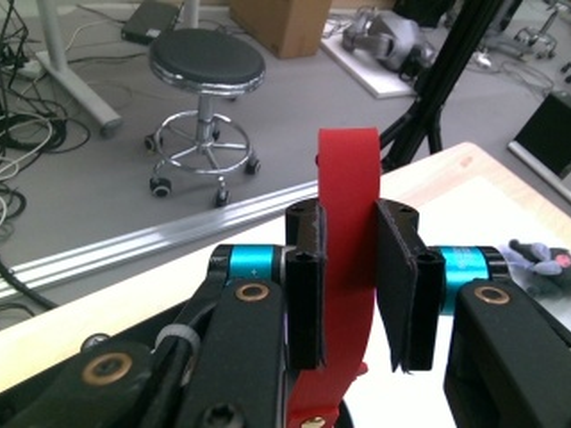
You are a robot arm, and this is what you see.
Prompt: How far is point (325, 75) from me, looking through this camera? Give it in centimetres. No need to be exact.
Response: About 219 centimetres

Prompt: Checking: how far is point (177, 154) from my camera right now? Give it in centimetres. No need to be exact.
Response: About 129 centimetres

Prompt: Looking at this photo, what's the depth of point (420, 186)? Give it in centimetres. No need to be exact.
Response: About 61 centimetres

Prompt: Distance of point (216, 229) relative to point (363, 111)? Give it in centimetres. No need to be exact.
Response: About 114 centimetres

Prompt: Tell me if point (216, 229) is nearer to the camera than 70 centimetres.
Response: No

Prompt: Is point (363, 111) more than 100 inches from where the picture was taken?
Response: No

